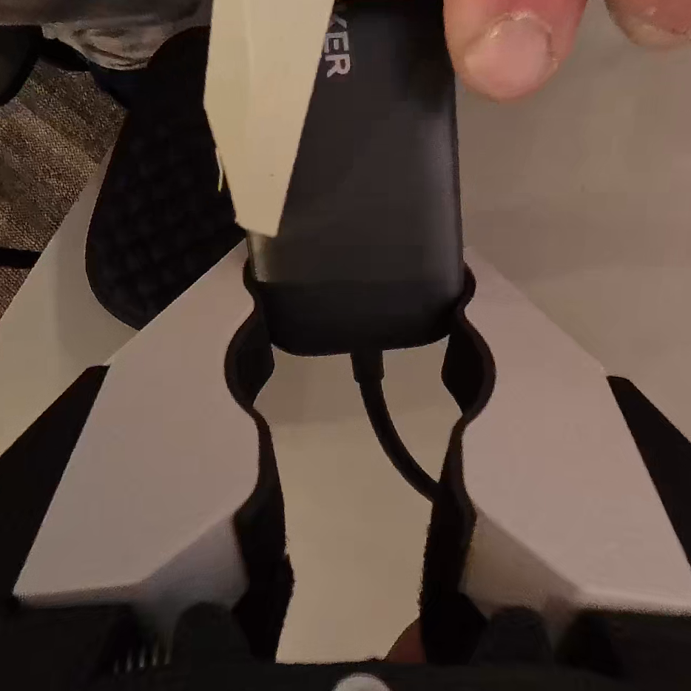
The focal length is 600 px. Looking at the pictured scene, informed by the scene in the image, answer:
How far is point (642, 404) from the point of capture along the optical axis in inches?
3.44

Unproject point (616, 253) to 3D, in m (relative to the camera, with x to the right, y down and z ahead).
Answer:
(0.142, -0.050, 0.305)

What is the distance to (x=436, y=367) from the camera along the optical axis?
33.3cm

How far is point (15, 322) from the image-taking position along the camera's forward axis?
395 millimetres

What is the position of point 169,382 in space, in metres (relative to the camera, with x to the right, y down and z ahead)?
(-0.026, 0.005, 0.091)

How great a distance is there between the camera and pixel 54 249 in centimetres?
38.3

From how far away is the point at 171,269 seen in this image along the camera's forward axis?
34.7cm

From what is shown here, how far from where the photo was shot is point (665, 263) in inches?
11.82

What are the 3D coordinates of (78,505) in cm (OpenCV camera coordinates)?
(-3.2, 1.9, 7.4)

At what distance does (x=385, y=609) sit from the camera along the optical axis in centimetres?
34.9

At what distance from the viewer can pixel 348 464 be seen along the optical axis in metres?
0.35

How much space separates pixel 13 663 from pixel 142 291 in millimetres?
312

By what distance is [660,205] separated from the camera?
0.30m
